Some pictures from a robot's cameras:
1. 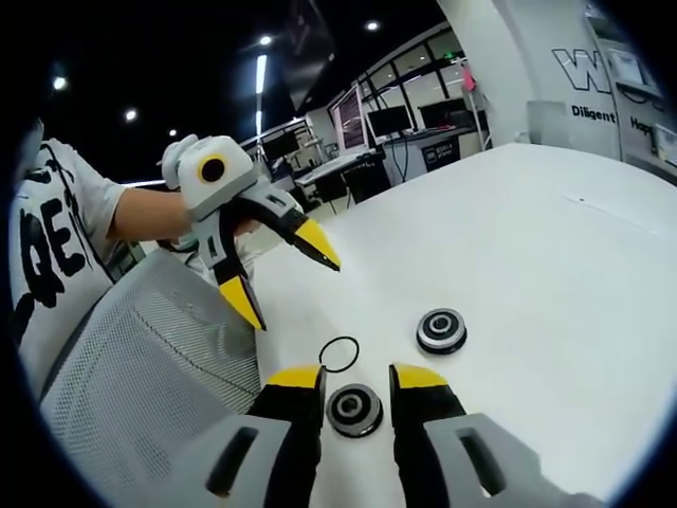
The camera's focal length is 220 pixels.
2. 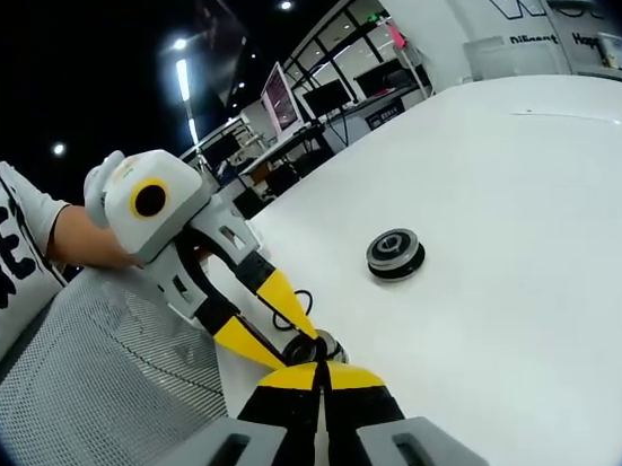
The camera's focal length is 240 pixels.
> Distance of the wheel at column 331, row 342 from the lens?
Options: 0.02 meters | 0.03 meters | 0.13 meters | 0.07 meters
0.13 meters
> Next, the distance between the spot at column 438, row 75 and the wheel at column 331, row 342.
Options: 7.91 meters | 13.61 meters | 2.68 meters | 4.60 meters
2.68 meters
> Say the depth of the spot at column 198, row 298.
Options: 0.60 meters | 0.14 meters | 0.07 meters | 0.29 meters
0.14 meters
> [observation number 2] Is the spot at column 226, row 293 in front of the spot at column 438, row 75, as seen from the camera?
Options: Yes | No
Yes
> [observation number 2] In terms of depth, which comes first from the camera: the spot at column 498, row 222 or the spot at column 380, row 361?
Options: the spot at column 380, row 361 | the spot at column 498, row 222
the spot at column 380, row 361
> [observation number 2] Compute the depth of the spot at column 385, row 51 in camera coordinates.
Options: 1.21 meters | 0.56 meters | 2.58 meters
2.58 meters
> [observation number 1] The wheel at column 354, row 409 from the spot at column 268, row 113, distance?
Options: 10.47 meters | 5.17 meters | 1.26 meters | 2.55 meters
5.17 meters
